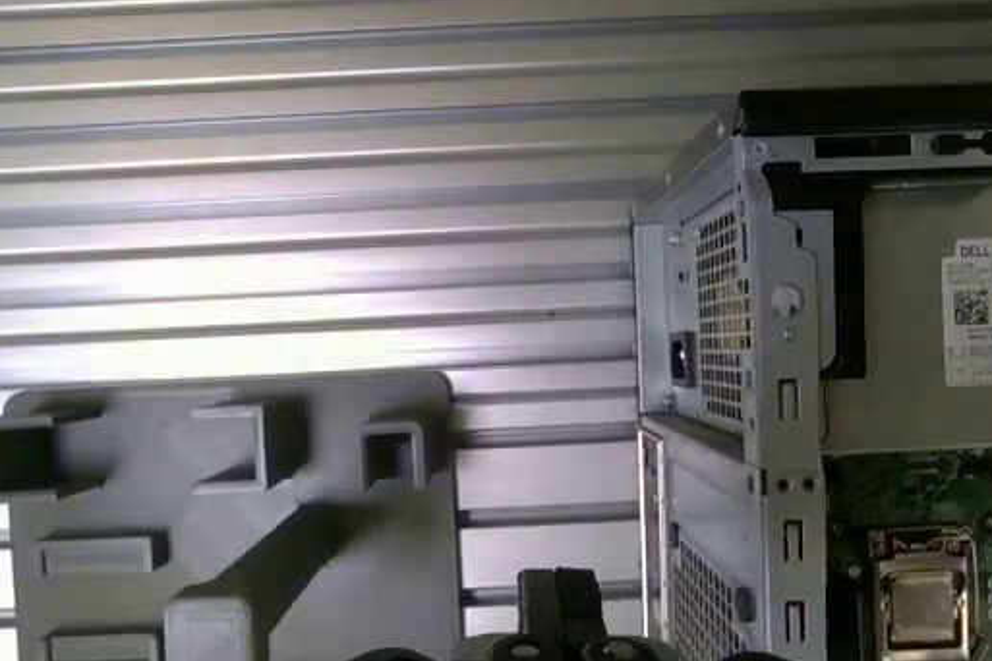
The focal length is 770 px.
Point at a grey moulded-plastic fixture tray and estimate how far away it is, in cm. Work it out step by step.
Pixel: (219, 540)
Opposite edges: (18, 591), (454, 525)
Apparent span = √((454 − 18)² + (591 − 525)²) = 441 px
Physical span ≈ 21.5 cm
Distance from the camera = focal length × physical span / apparent span = 770 × 21.5 / 441 = 37.5 cm
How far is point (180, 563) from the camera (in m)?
0.369
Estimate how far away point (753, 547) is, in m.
0.213
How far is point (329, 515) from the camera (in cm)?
37.0
